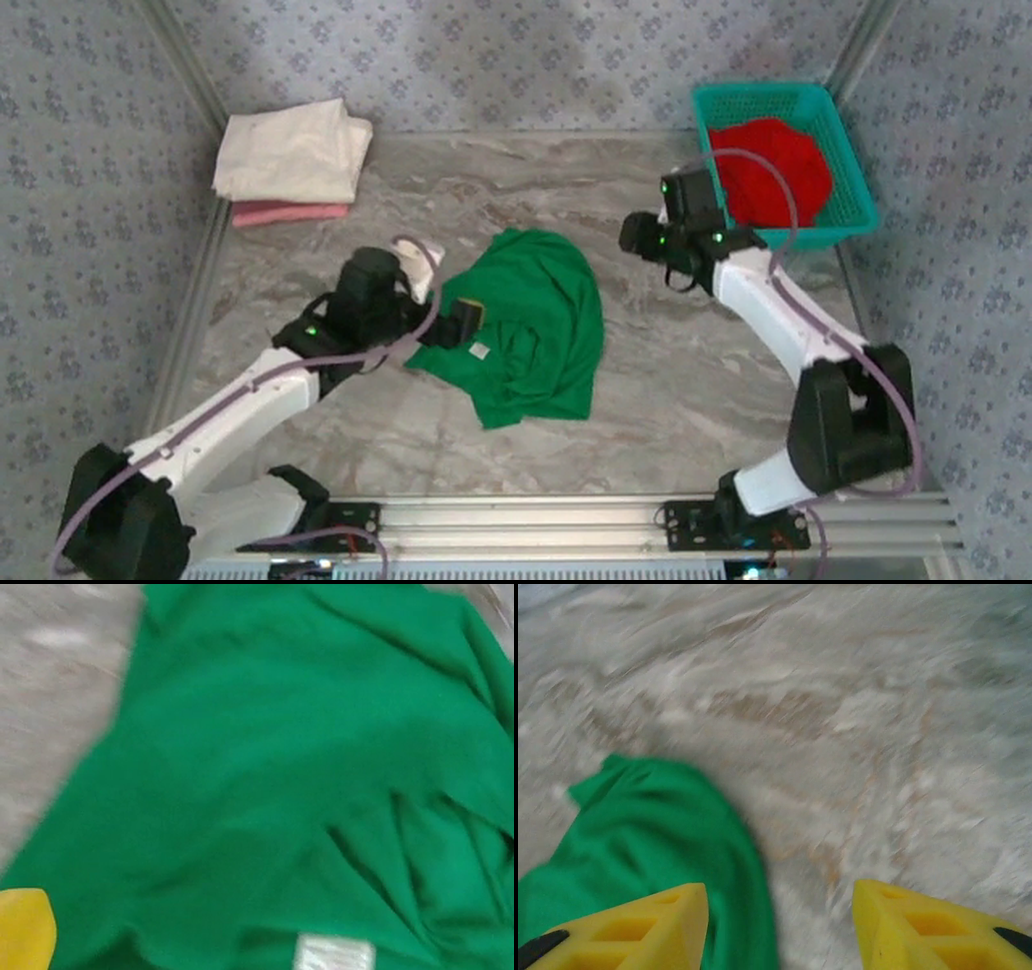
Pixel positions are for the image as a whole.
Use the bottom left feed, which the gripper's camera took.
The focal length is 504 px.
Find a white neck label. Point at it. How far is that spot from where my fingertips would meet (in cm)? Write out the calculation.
Where the fingertips would meet: at (297, 918), depth: about 9.3 cm
White neck label: at (334, 961), depth: about 21.1 cm
Ahead = object depth - fingertip depth = 21.1 - 9.3 = 11.8 cm
Right of the fingertips: about 1.7 cm
Down from the fingertips: about 6.3 cm
Total distance = sqrt(ahead^2 + right^2 + down^2) = sqrt(11.8^2 + 1.7^2 + 6.3^2) = 13.5 cm
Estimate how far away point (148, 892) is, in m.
0.21
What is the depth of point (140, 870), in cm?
21.9
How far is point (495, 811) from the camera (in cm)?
25.2
